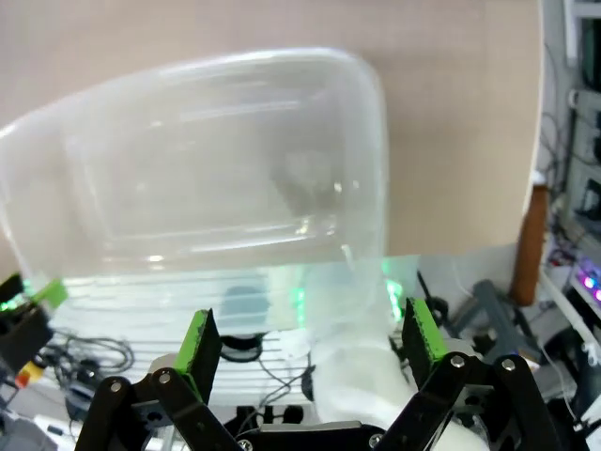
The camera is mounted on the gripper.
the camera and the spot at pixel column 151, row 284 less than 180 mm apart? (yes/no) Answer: No.
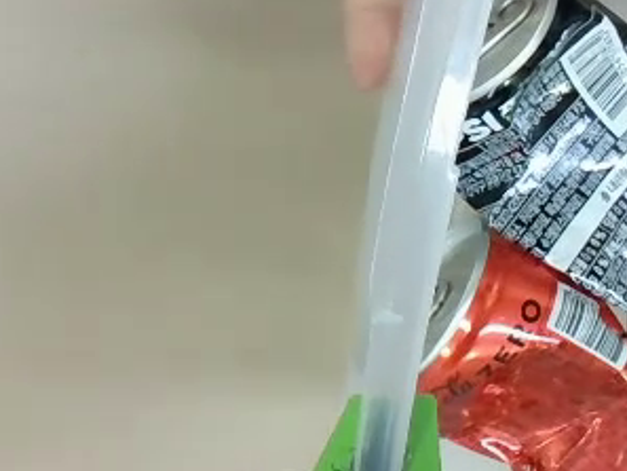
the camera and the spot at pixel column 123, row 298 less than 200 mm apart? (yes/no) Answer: No.
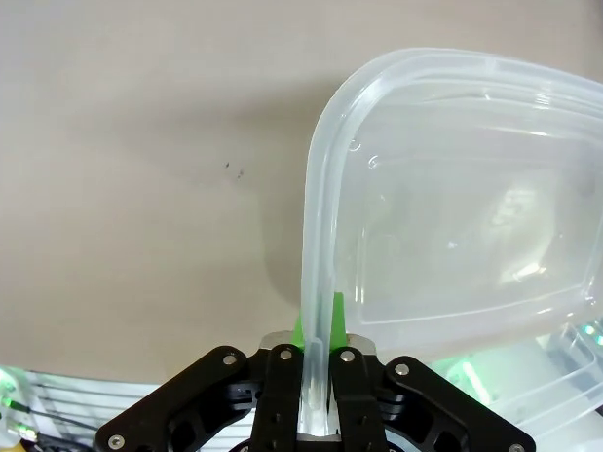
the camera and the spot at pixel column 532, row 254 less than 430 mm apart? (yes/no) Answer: Yes.
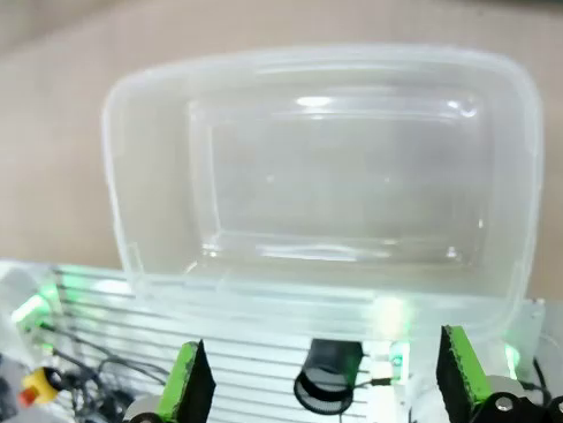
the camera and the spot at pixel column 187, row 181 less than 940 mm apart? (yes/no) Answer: Yes.
